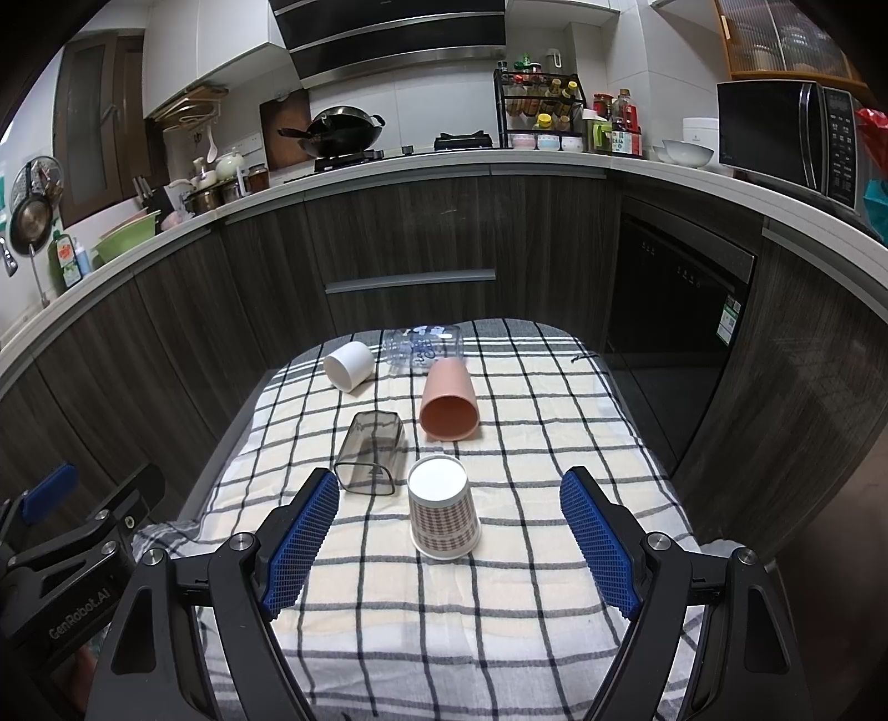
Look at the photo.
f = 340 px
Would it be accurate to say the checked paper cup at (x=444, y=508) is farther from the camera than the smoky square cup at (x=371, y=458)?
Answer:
no
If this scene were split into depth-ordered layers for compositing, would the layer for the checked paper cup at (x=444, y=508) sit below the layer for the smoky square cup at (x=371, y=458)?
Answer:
no
